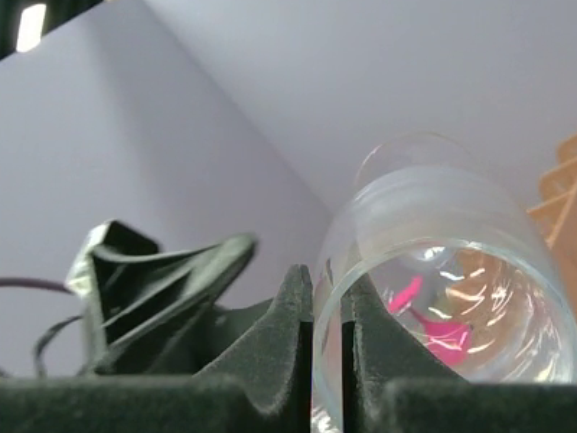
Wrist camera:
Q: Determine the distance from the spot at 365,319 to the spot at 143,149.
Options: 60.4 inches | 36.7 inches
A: 36.7 inches
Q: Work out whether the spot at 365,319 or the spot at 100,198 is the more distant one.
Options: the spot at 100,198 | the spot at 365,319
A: the spot at 100,198
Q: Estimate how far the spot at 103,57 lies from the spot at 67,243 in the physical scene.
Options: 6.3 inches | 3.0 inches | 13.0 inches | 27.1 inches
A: 13.0 inches
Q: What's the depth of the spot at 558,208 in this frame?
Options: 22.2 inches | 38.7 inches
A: 22.2 inches
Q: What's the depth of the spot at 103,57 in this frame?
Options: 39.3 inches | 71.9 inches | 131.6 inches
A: 39.3 inches
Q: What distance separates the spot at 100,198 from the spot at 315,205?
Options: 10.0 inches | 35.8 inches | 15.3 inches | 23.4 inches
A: 15.3 inches
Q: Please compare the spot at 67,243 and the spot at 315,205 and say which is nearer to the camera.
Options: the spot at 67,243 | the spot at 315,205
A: the spot at 67,243
